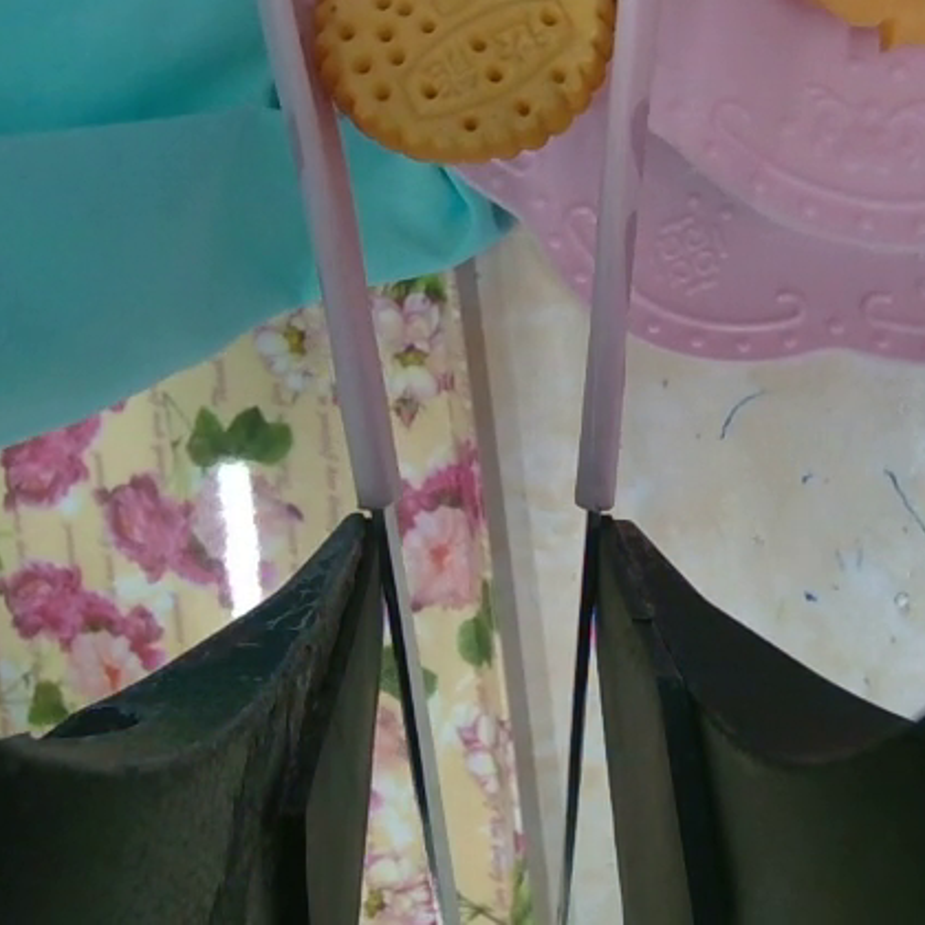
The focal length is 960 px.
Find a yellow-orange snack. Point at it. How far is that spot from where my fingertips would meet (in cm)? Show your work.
Where the fingertips would meet: pixel (501, 534), depth ~ 14.9 cm
Yellow-orange snack: pixel (465, 20), depth ~ 13.8 cm
Forward = object depth - fingertip depth = 13.8 - 14.9 = -1.1 cm
Right of the fingertips ~ -0.5 cm
Down from the fingertips ~ -7.6 cm
Distance = sqrt(forward**2 + right**2 + down**2) = sqrt((-1.1)**2 + (-0.5)**2 + (-7.6)**2) = 7.7 cm
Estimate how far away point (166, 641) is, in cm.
31.7
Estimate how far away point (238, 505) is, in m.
0.309
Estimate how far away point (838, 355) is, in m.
0.276
